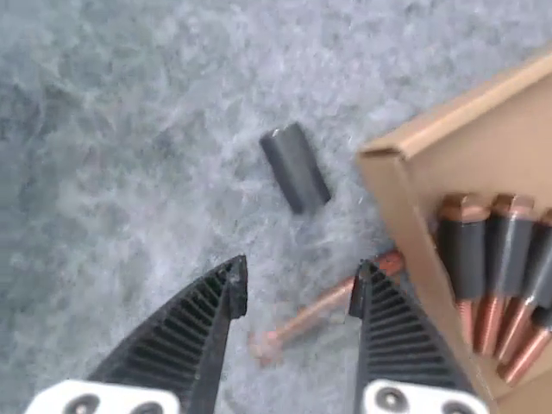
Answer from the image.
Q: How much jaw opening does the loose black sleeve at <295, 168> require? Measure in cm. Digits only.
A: 1.8
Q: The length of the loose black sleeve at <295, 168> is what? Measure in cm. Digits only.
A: 3.7
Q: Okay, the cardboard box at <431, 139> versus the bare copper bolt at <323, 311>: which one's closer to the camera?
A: cardboard box
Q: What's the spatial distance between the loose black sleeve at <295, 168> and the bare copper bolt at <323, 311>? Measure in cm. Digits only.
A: 7.0
